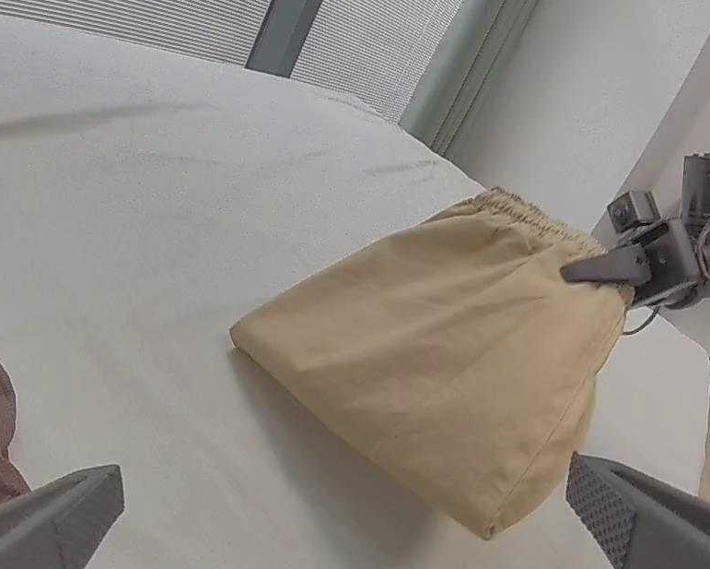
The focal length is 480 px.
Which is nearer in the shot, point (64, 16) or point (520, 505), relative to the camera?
point (520, 505)

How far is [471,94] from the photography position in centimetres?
195.7

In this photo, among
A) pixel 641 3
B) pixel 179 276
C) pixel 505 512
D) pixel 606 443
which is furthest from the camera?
pixel 641 3

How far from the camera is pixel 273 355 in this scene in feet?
1.147

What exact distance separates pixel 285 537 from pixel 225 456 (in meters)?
0.067

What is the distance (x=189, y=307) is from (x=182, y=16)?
1232mm

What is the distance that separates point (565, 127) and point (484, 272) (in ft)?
6.279

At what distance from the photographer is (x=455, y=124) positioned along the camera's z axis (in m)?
2.031

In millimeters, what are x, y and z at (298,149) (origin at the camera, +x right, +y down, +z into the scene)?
(-106, -254, 875)

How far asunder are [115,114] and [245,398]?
0.512m

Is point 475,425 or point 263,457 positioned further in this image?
point 263,457

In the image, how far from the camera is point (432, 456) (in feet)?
0.877

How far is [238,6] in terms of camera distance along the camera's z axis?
4.410ft

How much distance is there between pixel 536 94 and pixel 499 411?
2.060 meters

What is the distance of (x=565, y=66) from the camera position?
187.0cm

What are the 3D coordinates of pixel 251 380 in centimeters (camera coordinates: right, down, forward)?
(-8.1, 7.7, 37.2)

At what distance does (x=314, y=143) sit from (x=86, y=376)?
2.521 ft

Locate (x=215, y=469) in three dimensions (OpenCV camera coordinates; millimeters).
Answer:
(-89, 121, 295)

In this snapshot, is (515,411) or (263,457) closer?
(515,411)

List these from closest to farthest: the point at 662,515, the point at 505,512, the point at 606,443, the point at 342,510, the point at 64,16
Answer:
the point at 662,515 → the point at 505,512 → the point at 342,510 → the point at 606,443 → the point at 64,16

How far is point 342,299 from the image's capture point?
0.369 meters

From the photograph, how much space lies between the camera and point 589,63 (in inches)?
71.24

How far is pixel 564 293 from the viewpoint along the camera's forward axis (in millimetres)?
310
